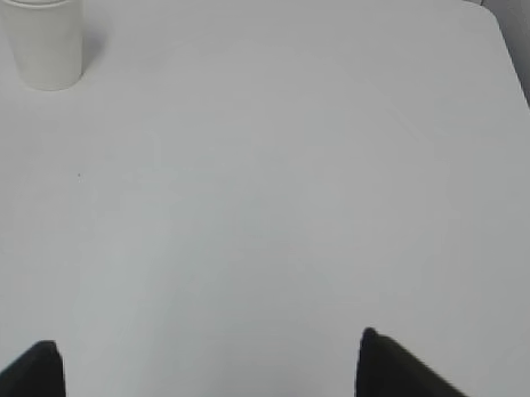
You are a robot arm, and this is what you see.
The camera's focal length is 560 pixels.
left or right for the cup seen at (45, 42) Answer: left
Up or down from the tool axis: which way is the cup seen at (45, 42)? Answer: up
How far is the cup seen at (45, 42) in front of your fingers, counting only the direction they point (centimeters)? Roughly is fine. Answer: about 37 cm
